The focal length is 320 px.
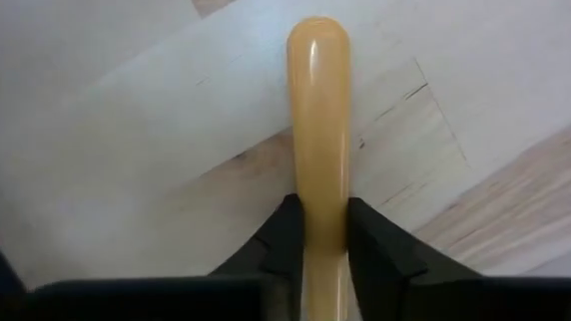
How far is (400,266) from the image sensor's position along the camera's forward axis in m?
0.062

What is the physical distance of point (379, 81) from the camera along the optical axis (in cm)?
9.5

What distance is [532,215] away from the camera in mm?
99

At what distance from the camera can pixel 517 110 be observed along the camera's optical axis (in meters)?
0.095

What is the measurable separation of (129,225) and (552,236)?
13.4 centimetres

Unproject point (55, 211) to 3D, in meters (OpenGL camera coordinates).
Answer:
(-0.072, -0.016, -0.102)

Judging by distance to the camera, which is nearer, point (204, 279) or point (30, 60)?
point (204, 279)

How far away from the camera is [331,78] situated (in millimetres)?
86

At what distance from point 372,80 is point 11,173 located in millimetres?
114

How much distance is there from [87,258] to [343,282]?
81mm

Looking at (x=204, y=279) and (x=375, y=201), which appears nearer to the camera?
(x=204, y=279)

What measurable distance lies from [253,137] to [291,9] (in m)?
0.039

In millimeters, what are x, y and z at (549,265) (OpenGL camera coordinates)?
(85, -34, -101)

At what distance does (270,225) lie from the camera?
0.083 meters

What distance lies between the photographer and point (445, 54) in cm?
9.3

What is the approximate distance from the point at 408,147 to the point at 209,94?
62 mm

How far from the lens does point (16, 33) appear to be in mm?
95

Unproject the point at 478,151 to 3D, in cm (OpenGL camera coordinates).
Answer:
(5.9, 0.3, -9.7)

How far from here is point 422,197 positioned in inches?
3.90

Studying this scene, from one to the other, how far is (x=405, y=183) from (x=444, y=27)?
48mm

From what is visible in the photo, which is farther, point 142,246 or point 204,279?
point 142,246
